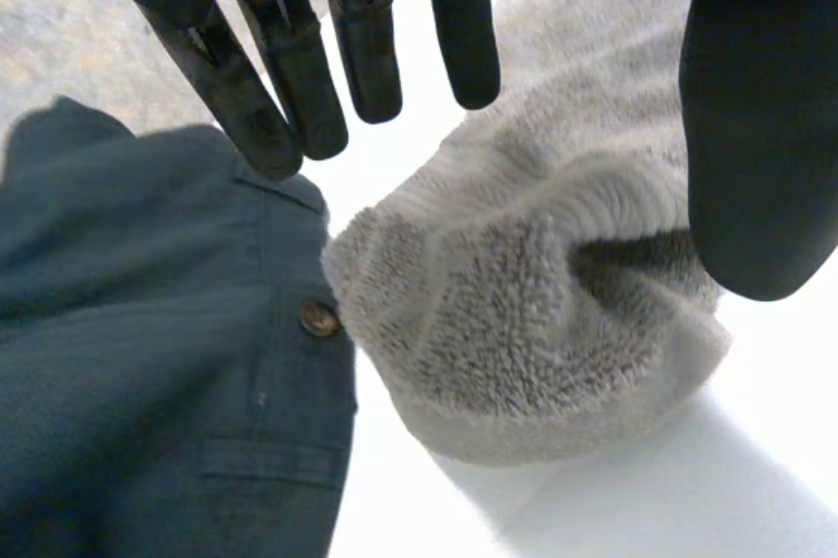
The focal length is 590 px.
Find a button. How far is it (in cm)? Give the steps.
Location: (317, 318)
Endpoints: (304, 304), (333, 333)
Size in the image = √((333 - 304)² + (333 - 304)²) = 41 px
True size ≈ 2.0 cm
Depth = focal length × true size / size in the image = 590 × 2.0 / 41 = 28.8 cm
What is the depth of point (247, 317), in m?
0.251
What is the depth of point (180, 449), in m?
0.216
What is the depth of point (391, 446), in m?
0.228
